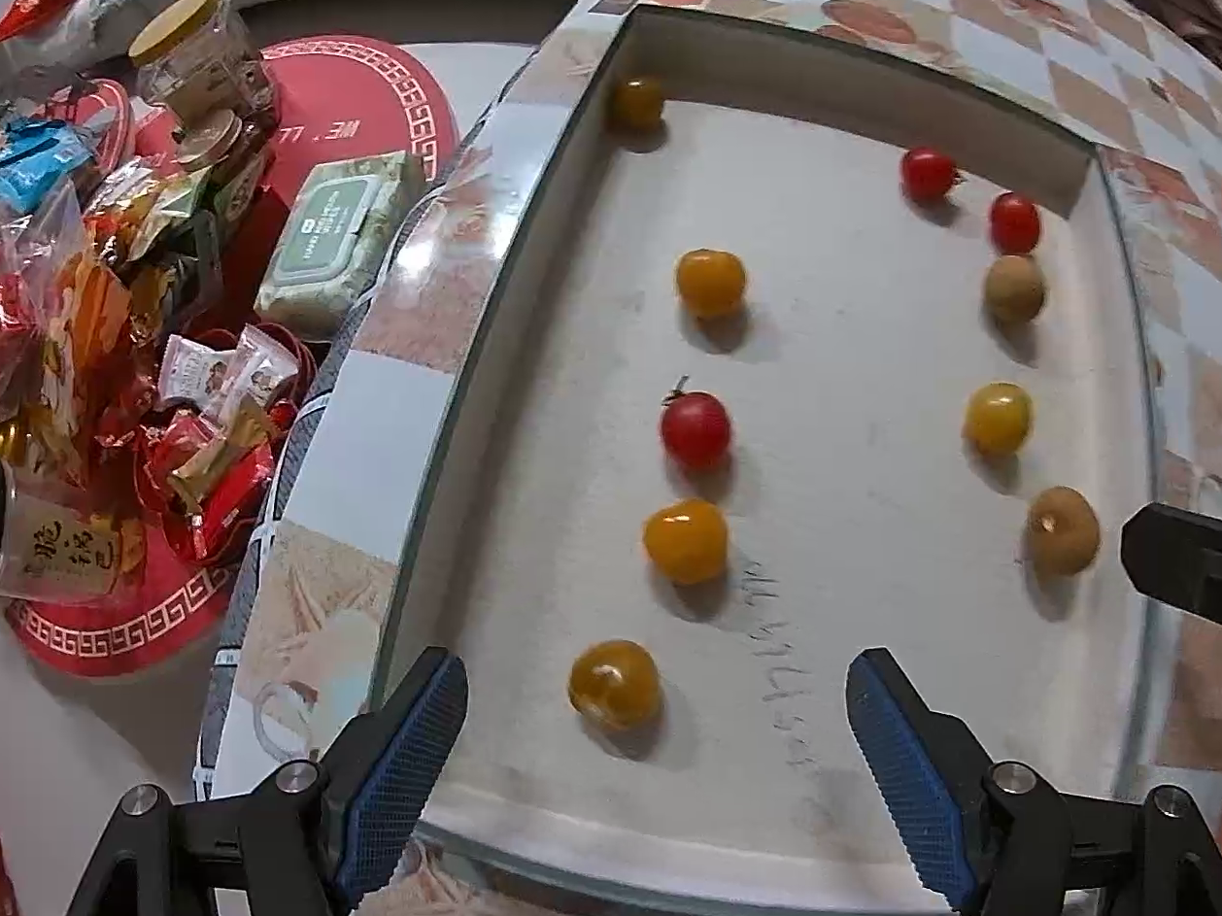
Say how far the yellow-orange tomato located at (685, 535) is from the brown fruit located at (1063, 522). Tell me briefly. approx 11.6 cm
Determine the physical width of the yellow-orange tomato located at (685, 535). Tell me briefly. About 2.1 cm, judging by the image.
